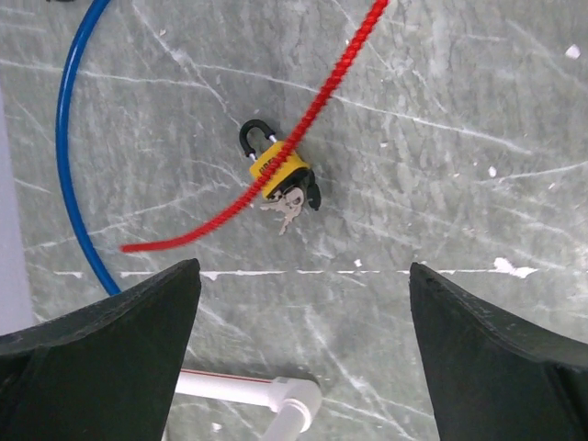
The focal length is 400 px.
Q: Check which of the table at pixel [528, 110] and the surface at [71, 171] is farther from the camera.
A: The surface at [71, 171].
Q: Tell me the distance between the surface at [470, 241] and the table at pixel [528, 110]. A rough figure will do.
A: 5 in.
Q: Which is further off, the surface at [461, 358] or the yellow padlock at pixel [283, 173]?
A: The yellow padlock at pixel [283, 173].
Q: Tell me how far into the scene the surface at [470, 241] sits, measured from the camera. A rough figure will do.
A: 13 in.
Q: depth of the surface at [160, 131]
A rough figure will do.
A: 17 in.
